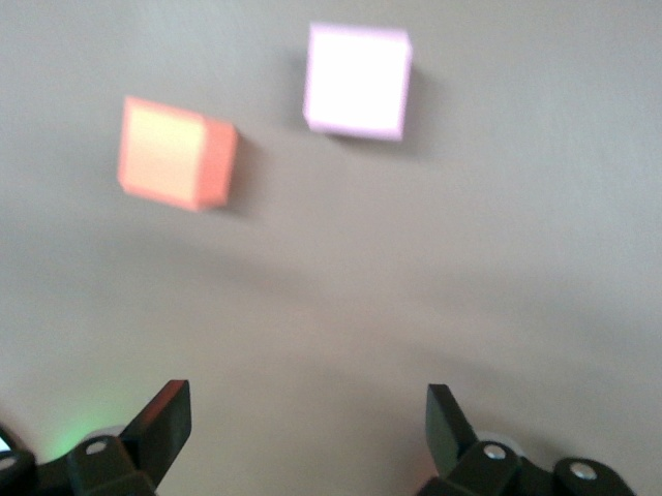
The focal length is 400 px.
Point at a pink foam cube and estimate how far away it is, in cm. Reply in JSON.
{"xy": [359, 82], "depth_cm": 26.1}
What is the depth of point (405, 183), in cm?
32.9
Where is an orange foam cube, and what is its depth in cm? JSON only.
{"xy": [177, 154], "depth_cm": 28.8}
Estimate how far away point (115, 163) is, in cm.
35.5
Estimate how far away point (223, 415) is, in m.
0.402
